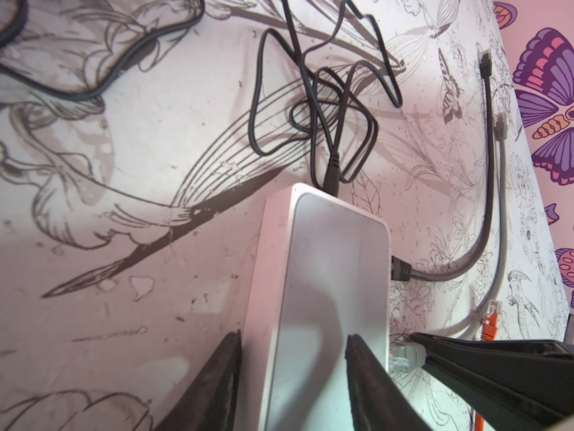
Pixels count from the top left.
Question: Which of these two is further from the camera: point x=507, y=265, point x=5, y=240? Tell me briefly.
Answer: It would be point x=507, y=265.

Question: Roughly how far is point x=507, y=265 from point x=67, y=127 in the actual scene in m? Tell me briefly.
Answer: They're about 0.430 m apart.

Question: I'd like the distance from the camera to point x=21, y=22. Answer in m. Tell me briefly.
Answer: Estimated at 0.074 m.

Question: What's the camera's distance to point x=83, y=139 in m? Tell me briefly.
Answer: 0.081 m or so.

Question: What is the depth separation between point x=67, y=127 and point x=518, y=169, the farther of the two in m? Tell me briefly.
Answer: Close to 0.332 m.

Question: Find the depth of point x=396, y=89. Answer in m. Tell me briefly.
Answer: Point x=396, y=89 sits about 0.202 m away.

